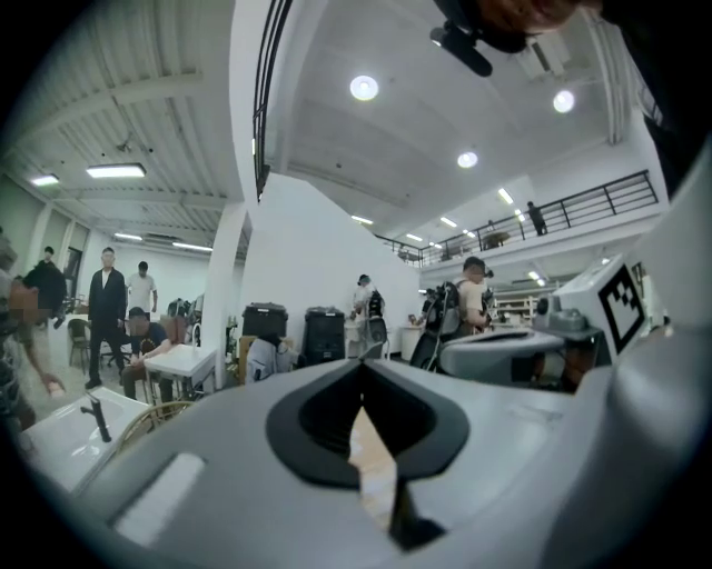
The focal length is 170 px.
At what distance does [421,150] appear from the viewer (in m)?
4.520

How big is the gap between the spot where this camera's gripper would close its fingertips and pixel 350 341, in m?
2.939

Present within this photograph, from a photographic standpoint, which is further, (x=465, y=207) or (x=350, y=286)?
(x=465, y=207)

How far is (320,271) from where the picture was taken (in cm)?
312.6

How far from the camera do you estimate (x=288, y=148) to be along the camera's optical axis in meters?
4.239

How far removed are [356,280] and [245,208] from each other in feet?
7.841

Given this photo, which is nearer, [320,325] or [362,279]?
[320,325]

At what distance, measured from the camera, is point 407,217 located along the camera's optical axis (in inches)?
323.10

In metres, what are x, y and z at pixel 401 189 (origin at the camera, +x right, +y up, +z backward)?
(1.825, 3.674, -6.454)

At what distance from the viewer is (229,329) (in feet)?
8.641

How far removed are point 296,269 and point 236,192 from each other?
1.588m

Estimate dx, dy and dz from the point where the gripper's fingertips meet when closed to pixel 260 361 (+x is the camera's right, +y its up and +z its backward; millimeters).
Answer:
(-889, -726, -1192)

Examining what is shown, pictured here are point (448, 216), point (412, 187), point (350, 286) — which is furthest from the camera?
point (448, 216)

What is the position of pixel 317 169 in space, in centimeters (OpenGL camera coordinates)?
(-154.6, 414.7, -572.2)

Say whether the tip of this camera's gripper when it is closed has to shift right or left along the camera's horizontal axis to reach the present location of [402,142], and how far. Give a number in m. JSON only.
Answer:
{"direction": "right", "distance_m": 1.402}

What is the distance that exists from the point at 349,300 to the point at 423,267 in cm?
406.1

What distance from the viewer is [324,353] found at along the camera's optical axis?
7.177 ft

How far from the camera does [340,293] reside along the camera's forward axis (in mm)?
3260

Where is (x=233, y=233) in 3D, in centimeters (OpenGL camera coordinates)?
(-153.8, 52.7, -175.3)

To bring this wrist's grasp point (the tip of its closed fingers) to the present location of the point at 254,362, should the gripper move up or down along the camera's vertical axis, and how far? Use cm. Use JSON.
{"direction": "down", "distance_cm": 64.0}

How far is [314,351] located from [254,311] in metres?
0.956

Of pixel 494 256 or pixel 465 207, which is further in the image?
pixel 465 207

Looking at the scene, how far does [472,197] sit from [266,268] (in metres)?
8.023

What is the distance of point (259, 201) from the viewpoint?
2775 millimetres

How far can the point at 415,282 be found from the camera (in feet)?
14.491

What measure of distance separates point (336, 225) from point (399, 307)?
243.4 cm

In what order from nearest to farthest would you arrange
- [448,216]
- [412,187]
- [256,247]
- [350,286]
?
[256,247], [350,286], [412,187], [448,216]
